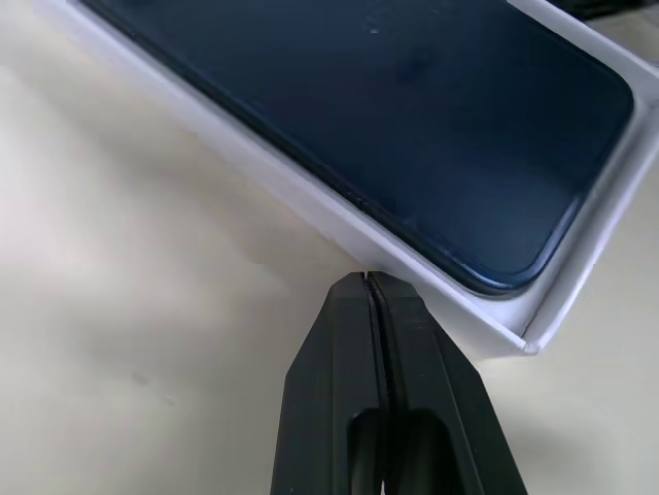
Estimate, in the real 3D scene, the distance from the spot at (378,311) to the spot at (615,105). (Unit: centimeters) approx. 8.9 cm
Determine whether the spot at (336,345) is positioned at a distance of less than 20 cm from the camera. yep
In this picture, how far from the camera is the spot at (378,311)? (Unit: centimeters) approx. 7.7 cm
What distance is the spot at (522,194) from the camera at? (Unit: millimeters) approx. 93 mm
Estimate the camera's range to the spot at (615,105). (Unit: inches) approx. 4.2 in
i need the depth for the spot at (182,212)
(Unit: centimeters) approx. 10.8 cm
